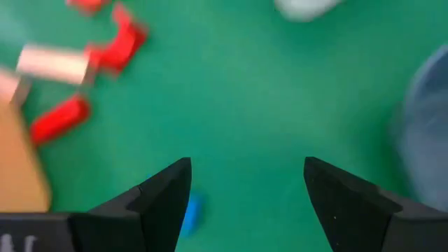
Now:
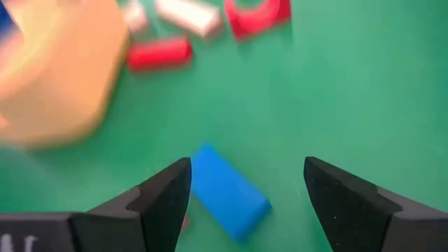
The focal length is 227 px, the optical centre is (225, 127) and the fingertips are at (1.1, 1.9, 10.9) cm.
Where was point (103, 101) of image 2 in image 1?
[43, 183]
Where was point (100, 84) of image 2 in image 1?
[29, 174]
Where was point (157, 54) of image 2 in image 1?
[57, 117]
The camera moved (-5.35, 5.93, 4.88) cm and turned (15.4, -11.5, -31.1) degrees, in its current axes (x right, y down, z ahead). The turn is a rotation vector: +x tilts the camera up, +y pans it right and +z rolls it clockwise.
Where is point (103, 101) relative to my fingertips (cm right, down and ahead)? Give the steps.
In image 1: (43, 183)
Lens distortion: small
With the camera's turn undone = (43, 183) rotated by (-15.4, 11.5, 31.1) degrees = (84, 152)
Shift in y = 152 - 101 = 51 px
Pixels from centre = 152 - 127 = 25 px
Depth = (focal length * move down - pixels from centre * move ahead) / shift = (227 * 5.93 - 25 * 4.88) / 51 = (1346.11 - 122) / 51 = 1224.11 / 51 = 24.0 cm
Right of the camera ≈ -13.0 cm
Down from the camera ≈ -2.8 cm
From the fingertips = (right, down, depth) - fingertips = (-13.0, -2.8, 24.0) - (1.1, 1.9, 10.9) = (-14.1, -4.7, 13.1) cm
Is that point where the fingertips would close? no
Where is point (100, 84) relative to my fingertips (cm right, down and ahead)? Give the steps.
In image 1: (29, 174)
Lens distortion: small
With the camera's turn undone = (29, 174) rotated by (-15.4, 11.5, 31.1) degrees = (81, 139)
Shift in y = 139 - 84 = 55 px
Pixels from centre = 139 - 127 = 12 px
Depth = (focal length * move down - pixels from centre * move ahead) / shift = (227 * 5.93 - 12 * 4.88) / 55 = (1346.11 - 58.56) / 55 = 1287.55 / 55 = 23.4 cm
Right of the camera = (x - centre x) * depth / focal length = (100 - 225) * 23.4 / 227 = -12.9 cm
Down from the camera = (y - centre y) * depth / focal length = (84 - 127) * 23.4 / 227 = -4.4 cm
From the fingertips = (right, down, depth) - fingertips = (-12.9, -4.4, 23.4) - (1.1, 1.9, 10.9) = (-14.0, -6.3, 12.5) cm
Is that point where the fingertips would close? no
